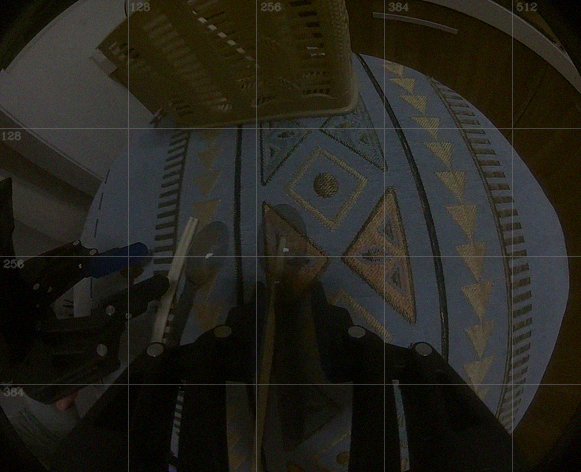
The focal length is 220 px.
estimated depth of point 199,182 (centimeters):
18.5
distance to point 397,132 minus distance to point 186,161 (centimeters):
-4.9
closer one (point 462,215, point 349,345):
point 349,345
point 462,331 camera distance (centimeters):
10.5
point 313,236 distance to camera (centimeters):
14.7
